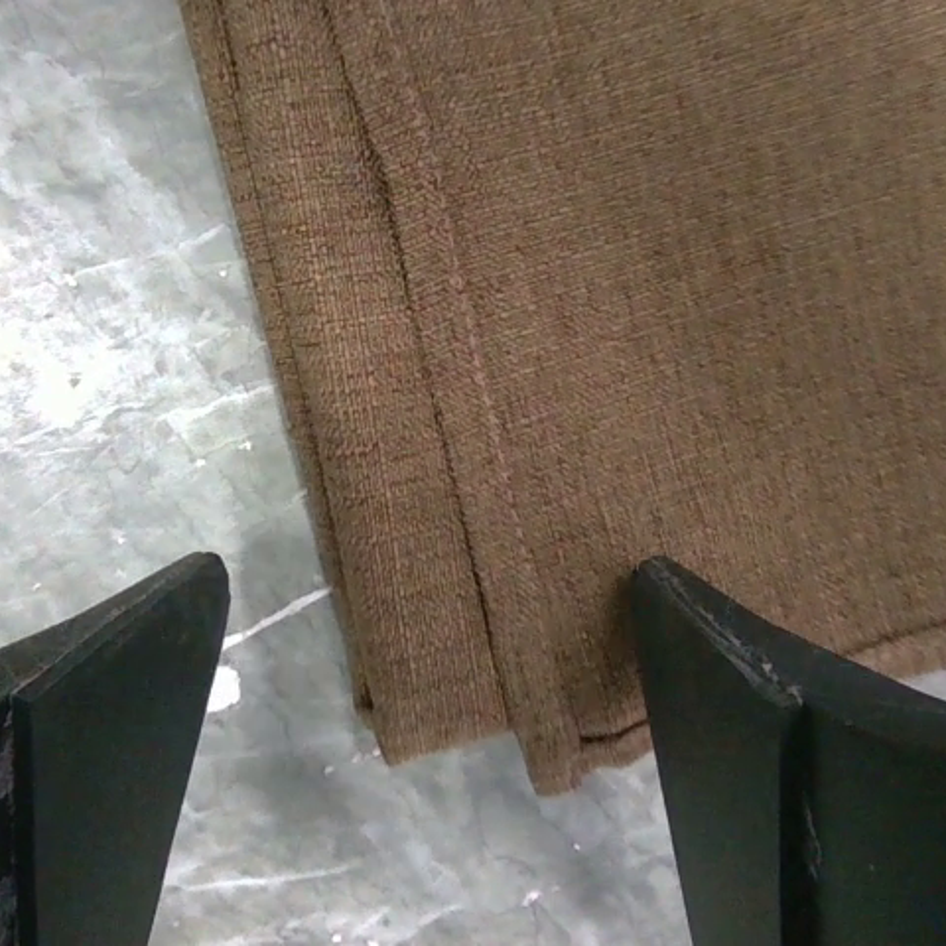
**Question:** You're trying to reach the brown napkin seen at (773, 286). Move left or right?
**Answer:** Right.

